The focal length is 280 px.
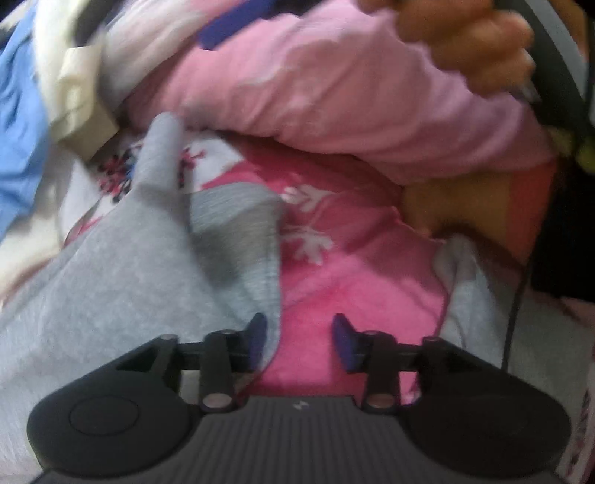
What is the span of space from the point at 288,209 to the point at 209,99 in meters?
0.147

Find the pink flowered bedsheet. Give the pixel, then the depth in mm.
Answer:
[334,267], 210 mm

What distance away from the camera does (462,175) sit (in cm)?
23.2

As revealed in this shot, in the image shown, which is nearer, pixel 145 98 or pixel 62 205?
pixel 62 205

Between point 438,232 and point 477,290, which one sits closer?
point 477,290

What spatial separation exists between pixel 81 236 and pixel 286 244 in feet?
0.580

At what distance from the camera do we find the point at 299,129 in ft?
0.816

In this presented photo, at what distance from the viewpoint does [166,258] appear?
163 mm

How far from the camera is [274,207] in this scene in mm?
215

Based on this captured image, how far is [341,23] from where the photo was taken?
0.174 metres

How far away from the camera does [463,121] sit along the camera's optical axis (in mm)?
184

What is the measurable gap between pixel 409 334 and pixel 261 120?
9.16 inches

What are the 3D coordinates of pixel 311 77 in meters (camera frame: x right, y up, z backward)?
(0.011, 0.152, -0.207)

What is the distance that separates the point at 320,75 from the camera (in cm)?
20.4

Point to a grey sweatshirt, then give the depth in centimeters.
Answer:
[122,267], 15.6 centimeters

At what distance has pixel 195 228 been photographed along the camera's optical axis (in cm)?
20.4

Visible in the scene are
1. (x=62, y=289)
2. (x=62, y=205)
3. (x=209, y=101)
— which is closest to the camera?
(x=62, y=289)

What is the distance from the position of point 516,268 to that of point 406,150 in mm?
181

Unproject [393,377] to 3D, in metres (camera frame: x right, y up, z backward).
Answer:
(0.026, -0.034, -0.069)
